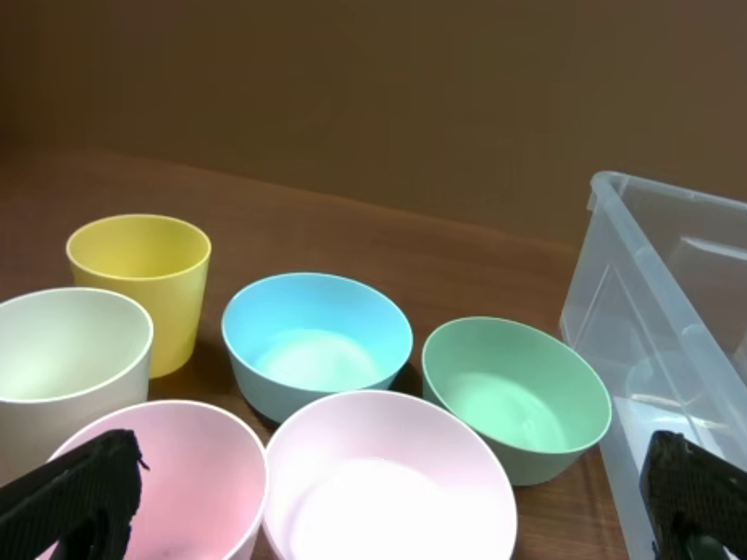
Would it be wrong to say the yellow cup is in the right half of the picture?
(a) no
(b) yes
Answer: (b)
After exchanging the two side halves of this picture, would the left half contain the yellow cup?
(a) no
(b) yes
Answer: (a)
